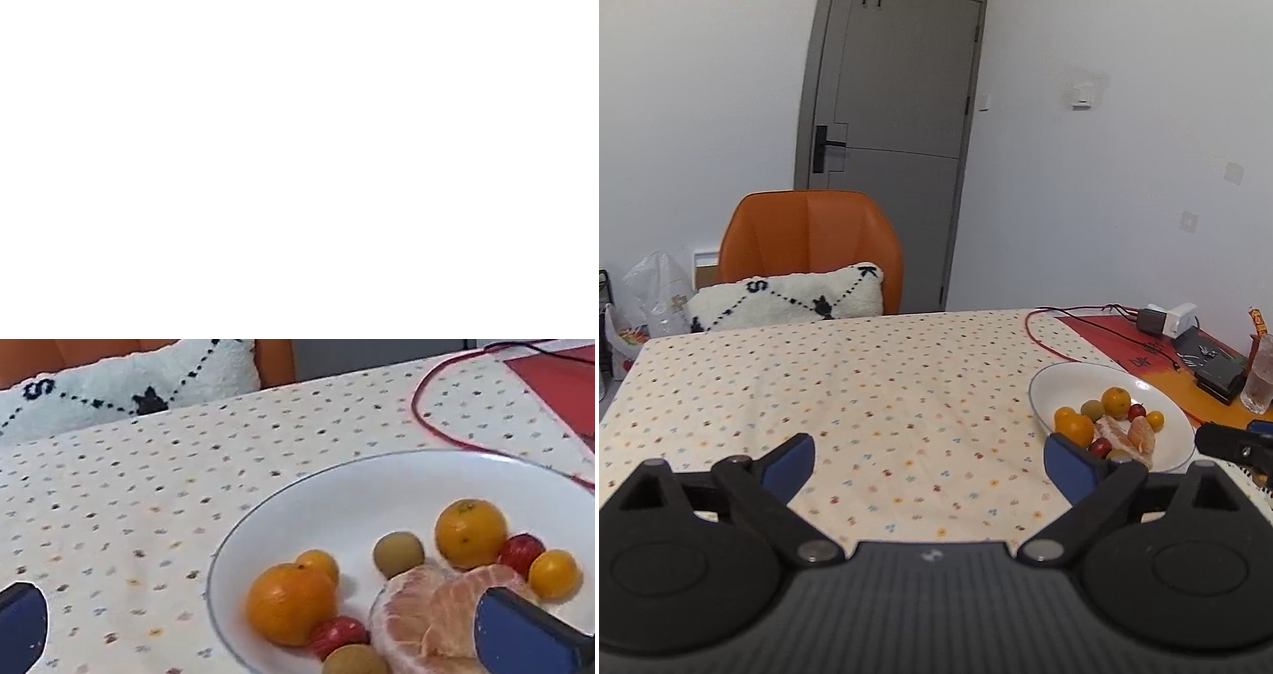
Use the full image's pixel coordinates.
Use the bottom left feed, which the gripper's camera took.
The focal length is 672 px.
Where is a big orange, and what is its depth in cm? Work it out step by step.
Pixel: (291, 603)
Endpoints: (258, 636), (319, 571)
Span in pixels = sqrt((319 - 258)^2 + (636 - 571)^2) = 89 px
True span ≈ 4.2 cm
Distance from the camera = focal length * true span / span in pixels = 672 * 4.2 / 89 = 31.7 cm
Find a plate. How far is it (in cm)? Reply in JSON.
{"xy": [590, 511], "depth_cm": 31.7}
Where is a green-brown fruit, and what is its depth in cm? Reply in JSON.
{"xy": [398, 554], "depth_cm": 34.1}
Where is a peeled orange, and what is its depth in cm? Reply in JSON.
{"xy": [437, 633], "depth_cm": 26.7}
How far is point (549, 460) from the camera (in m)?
0.43
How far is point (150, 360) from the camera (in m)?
0.98
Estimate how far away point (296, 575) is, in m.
0.31
